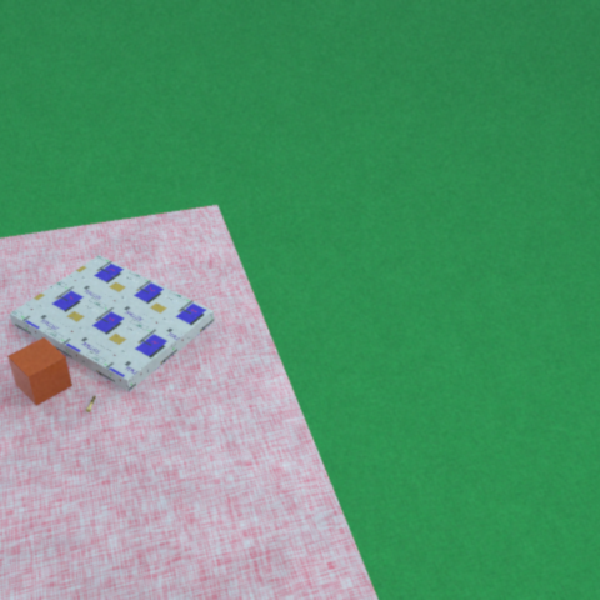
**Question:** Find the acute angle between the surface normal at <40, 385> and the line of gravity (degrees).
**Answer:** 90

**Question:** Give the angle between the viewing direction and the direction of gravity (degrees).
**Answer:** 51

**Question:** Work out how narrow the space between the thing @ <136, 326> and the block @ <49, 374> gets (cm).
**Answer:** 2

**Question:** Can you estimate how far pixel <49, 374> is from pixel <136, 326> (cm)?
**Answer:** 13

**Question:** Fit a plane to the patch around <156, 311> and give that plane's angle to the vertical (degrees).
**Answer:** 90

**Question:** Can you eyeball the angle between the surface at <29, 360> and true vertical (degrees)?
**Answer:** 90

